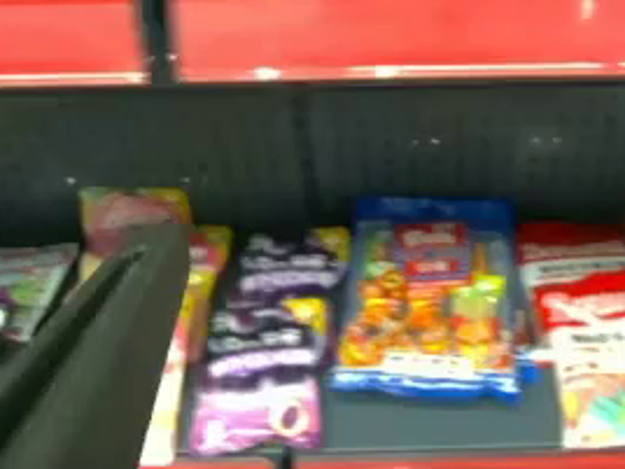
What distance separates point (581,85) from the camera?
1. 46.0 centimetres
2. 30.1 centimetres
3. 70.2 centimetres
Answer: 3
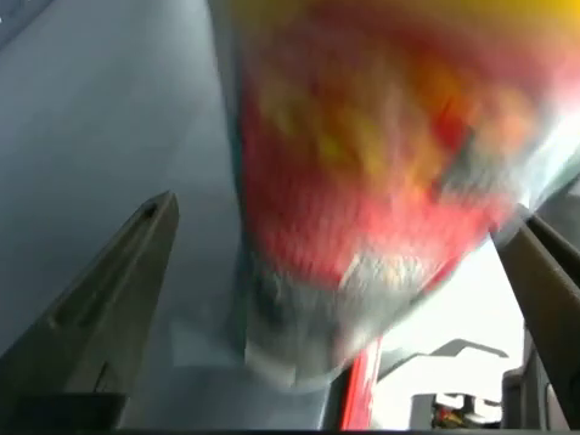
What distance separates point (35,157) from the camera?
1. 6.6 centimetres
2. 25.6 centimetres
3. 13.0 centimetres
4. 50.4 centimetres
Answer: 2
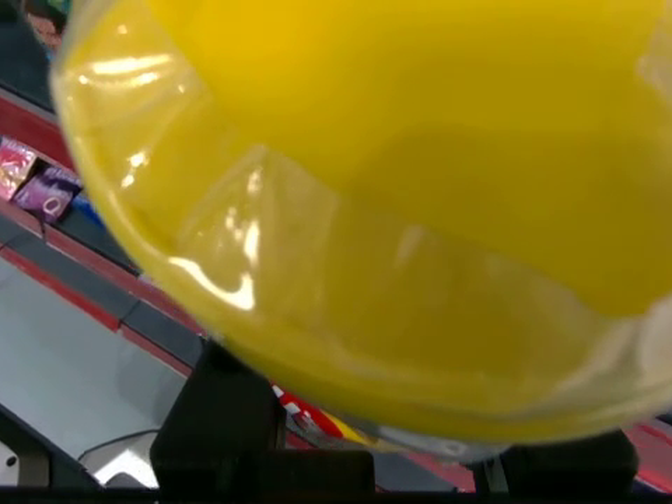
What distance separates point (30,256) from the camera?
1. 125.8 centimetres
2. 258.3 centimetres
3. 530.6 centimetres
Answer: 1
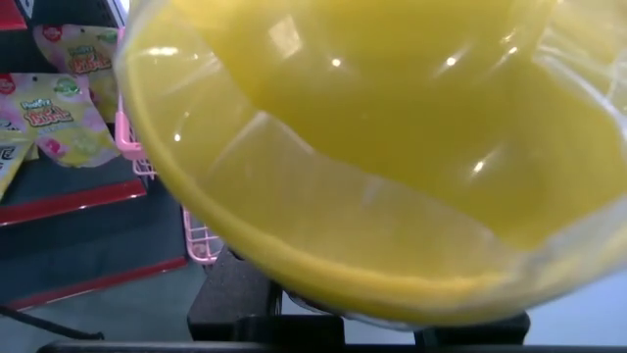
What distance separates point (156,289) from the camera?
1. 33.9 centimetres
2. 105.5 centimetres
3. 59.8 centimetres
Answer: 2
